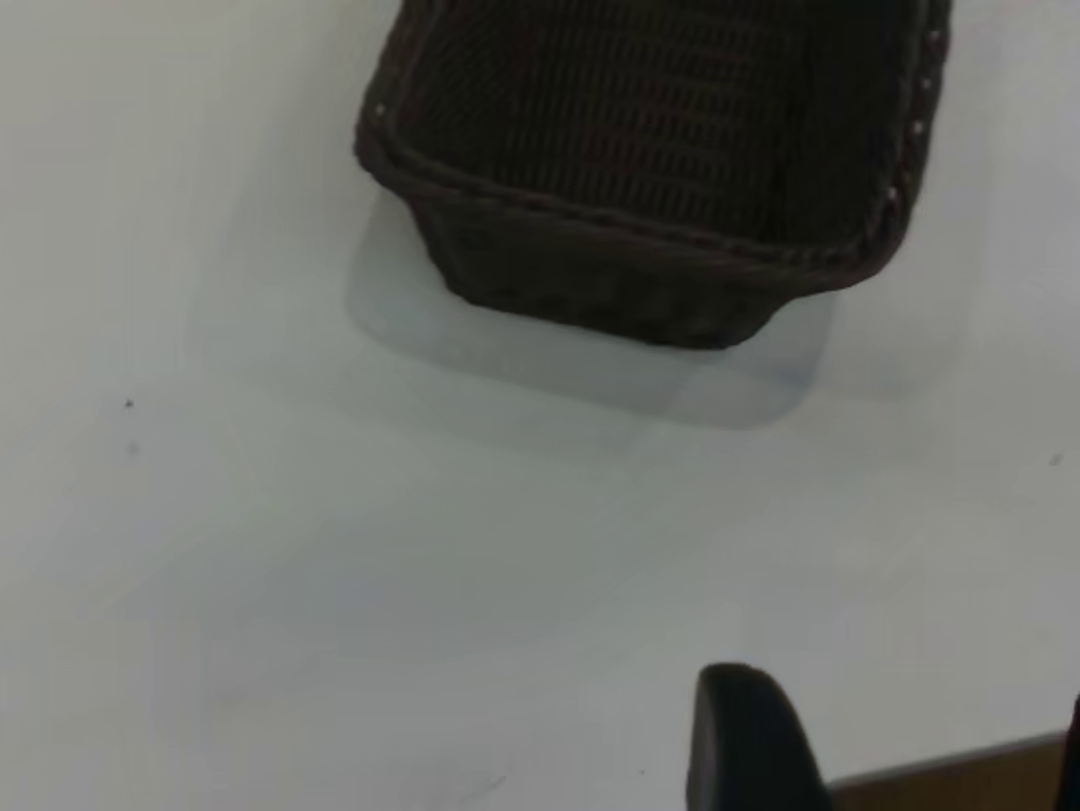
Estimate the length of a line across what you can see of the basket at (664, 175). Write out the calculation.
True size ≈ 19.5 cm
Edges: (371, 175), (921, 175)
Apparent size = 921 − 371 = 550 px
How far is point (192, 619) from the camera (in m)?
0.458
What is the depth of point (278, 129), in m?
0.565
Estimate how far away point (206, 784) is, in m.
0.430
